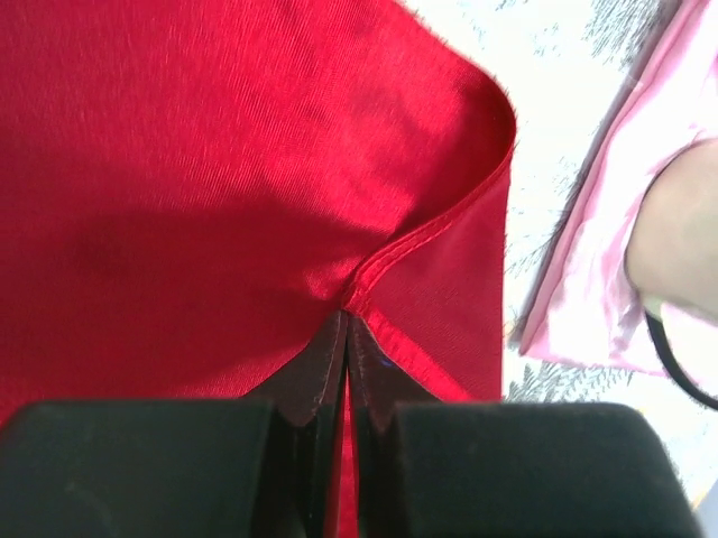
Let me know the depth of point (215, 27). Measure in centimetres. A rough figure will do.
approximately 10 centimetres

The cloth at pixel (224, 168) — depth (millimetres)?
approximately 113 millimetres

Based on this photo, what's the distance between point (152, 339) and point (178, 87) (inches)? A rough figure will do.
approximately 3 inches

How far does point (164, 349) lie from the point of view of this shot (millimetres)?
approximately 127 millimetres

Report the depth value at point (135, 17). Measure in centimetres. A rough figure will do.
approximately 9 centimetres

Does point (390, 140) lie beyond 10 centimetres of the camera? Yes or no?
yes

